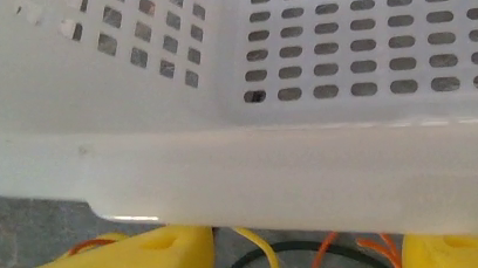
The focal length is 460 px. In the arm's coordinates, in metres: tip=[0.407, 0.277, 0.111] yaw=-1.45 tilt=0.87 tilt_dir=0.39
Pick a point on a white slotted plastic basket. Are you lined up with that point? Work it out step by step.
White slotted plastic basket: at (186, 27)
Going straight down, the gripper lands at: (308, 239)
Gap right in the picture ~ -0.071 m
Gap up in the picture ~ 0.086 m
Picture right, in the arm's axes = (cos(yaw), sin(yaw)) = (cos(-1.45), sin(-1.45)) = (0.121, -0.993)
Picture up, in the arm's axes = (-sin(yaw), cos(yaw)) = (0.993, 0.121)
Move = gap right * picture right + gap up * picture up = -0.071 * (0.121, -0.993) + 0.086 * (0.993, 0.121) = (0.077, 0.081) m
New position = tip + move = (0.407, 0.277) + (0.077, 0.081) = (0.484, 0.358) m
Length of the move = sqrt(0.077**2 + 0.081**2) = 0.112 m
Lined up (within 0.02 m)? 0.112 >= 0.02, so no
